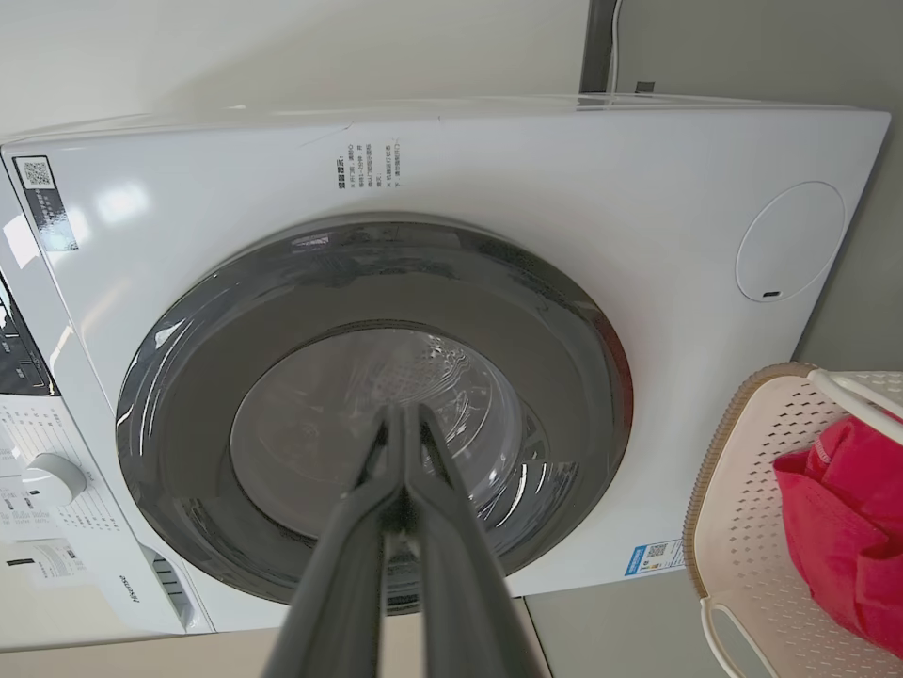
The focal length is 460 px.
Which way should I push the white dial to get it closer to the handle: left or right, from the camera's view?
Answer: right
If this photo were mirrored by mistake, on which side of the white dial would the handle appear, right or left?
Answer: left
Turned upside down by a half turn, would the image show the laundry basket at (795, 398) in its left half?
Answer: yes
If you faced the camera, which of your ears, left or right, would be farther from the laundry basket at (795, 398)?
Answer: right
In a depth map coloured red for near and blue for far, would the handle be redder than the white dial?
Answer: yes
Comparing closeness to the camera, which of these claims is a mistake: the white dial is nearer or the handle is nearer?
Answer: the white dial is nearer
